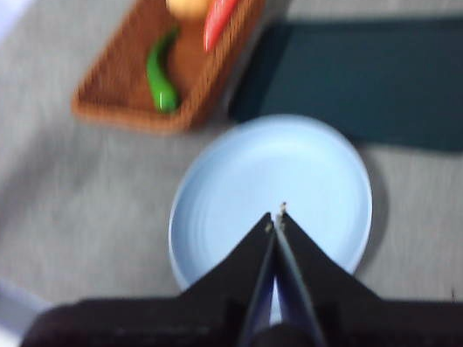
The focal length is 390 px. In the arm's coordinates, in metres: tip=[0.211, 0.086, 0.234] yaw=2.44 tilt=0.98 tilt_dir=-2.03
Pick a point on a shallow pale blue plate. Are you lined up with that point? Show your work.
Shallow pale blue plate: at (273, 160)
Spot straight below the gripper: (370, 335)
Offset right in the image ≈ -0.079 m
Offset up in the image ≈ 0.169 m
Image right, in the arm's axes = (cos(yaw), sin(yaw)) = (cos(2.44), sin(2.44)) = (-0.764, 0.645)
Image up, in the arm's axes = (-sin(yaw), cos(yaw)) = (-0.645, -0.764)
Move = offset right × image right + offset up × image up = -0.079 × (-0.764, 0.645) + 0.169 × (-0.645, -0.764) = (-0.049, -0.180) m
New position = tip + move = (0.211, 0.086) + (-0.049, -0.180) = (0.162, -0.094) m
Distance to move = √((-0.049)² + (-0.180)²) = 0.187 m
Lined up (within 0.02 m)? 0.187 ≥ 0.02, so no
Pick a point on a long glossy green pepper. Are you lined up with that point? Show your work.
Long glossy green pepper: at (162, 91)
Spot straight below the gripper: (370, 335)
Offset right in the image ≈ -0.211 m
Offset up in the image ≈ 0.271 m
Image right, in the arm's axes = (cos(yaw), sin(yaw)) = (cos(2.44), sin(2.44)) = (-0.764, 0.645)
Image up, in the arm's axes = (-sin(yaw), cos(yaw)) = (-0.645, -0.764)
Move = offset right × image right + offset up × image up = -0.211 × (-0.764, 0.645) + 0.271 × (-0.645, -0.764) = (-0.014, -0.343) m
New position = tip + move = (0.211, 0.086) + (-0.014, -0.343) = (0.197, -0.257) m
Distance to move = √((-0.014)² + (-0.343)²) = 0.343 m
Lined up (within 0.02 m)? 0.343 ≥ 0.02, so no
